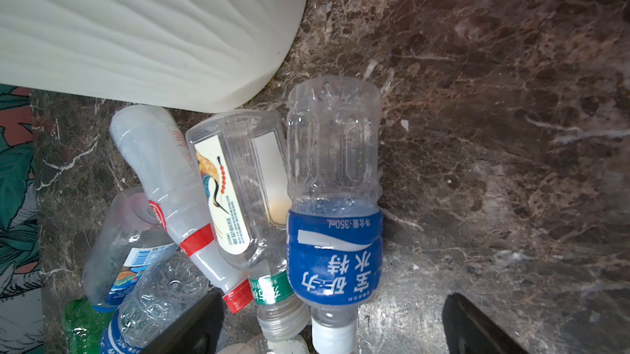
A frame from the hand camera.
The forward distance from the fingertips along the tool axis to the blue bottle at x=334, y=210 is 0.046 metres.
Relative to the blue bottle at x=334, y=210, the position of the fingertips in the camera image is lower.
